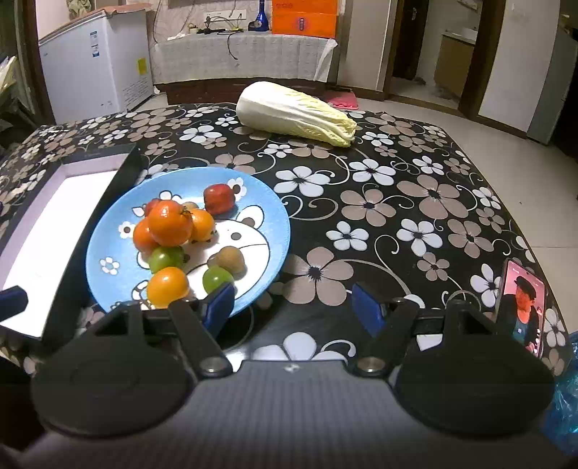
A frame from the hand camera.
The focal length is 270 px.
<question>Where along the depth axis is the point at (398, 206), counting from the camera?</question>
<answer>Approximately 32.7 centimeters.</answer>
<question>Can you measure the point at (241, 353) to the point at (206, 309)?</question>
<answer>Approximately 11.7 centimeters.</answer>
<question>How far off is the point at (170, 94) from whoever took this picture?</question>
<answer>Approximately 169.9 centimeters.</answer>
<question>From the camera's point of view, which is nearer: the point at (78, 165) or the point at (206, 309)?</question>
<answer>The point at (206, 309).</answer>
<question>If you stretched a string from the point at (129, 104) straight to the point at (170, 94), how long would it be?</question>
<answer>Approximately 34.2 centimeters.</answer>
